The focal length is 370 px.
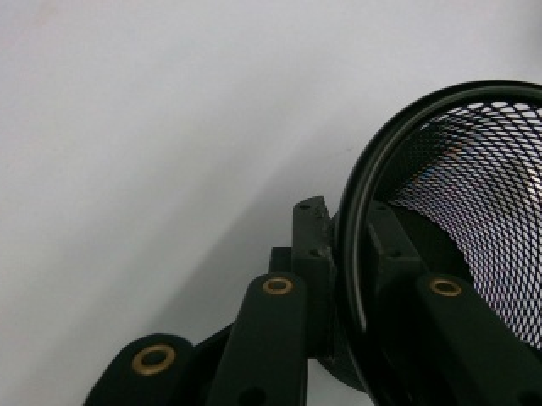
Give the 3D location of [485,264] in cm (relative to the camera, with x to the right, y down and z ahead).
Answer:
(10.7, 3.1, 17.3)

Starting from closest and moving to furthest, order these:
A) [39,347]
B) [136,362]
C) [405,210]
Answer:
[136,362] → [39,347] → [405,210]

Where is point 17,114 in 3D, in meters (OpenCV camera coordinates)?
(-0.118, -0.042, 0.184)

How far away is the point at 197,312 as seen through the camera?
16.0 centimetres

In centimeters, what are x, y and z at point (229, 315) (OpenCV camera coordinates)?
(-1.7, 4.8, 16.0)

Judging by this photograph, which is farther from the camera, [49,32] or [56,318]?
[49,32]

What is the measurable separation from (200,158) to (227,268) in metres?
0.06

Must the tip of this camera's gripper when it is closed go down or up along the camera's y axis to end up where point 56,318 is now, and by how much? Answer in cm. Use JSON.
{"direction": "down", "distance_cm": 4.0}

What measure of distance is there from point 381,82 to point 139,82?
0.13m

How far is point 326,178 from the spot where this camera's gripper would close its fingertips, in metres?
0.07

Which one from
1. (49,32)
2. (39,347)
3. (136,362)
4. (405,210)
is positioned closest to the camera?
(136,362)

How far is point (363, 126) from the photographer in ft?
0.62

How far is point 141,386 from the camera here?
55mm

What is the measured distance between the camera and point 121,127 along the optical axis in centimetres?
18.5

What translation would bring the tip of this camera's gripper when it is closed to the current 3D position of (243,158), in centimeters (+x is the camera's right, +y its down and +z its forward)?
(-3.4, -2.9, 7.0)

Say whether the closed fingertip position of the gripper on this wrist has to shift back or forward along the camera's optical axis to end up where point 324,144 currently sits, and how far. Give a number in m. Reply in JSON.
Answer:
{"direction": "forward", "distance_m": 0.074}

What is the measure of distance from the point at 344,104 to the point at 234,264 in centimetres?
10.2

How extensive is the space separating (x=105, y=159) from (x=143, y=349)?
0.445ft

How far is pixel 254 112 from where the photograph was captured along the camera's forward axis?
0.19 meters

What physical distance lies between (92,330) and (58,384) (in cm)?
2.2

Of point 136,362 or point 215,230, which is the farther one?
point 215,230

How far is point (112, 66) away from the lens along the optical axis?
194 mm

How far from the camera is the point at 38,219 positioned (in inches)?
6.70

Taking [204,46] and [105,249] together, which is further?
[204,46]

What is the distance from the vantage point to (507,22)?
0.22m

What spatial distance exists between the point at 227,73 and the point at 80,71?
7.2cm

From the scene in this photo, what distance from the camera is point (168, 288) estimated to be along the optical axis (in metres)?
0.16
